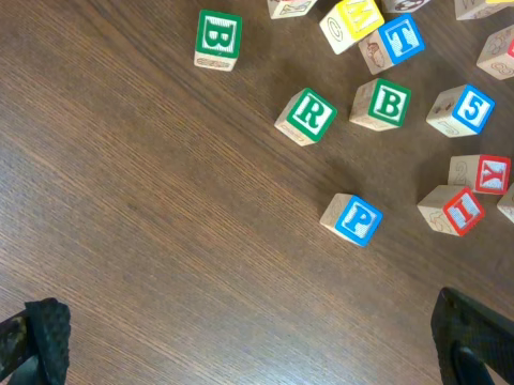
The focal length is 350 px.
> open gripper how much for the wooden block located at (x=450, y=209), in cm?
4.1 cm
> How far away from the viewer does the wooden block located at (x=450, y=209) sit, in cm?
27.7 cm
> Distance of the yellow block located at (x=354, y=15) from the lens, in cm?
25.6 cm
